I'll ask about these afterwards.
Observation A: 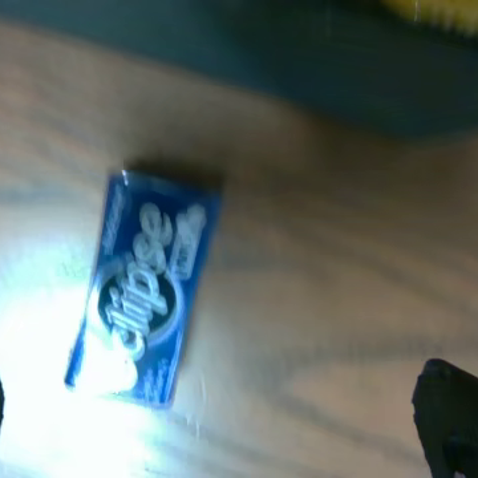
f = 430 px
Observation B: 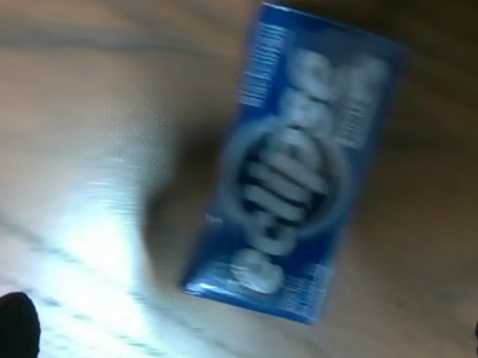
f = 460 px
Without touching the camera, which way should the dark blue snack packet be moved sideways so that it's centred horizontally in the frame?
left
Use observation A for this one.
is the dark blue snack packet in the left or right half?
left
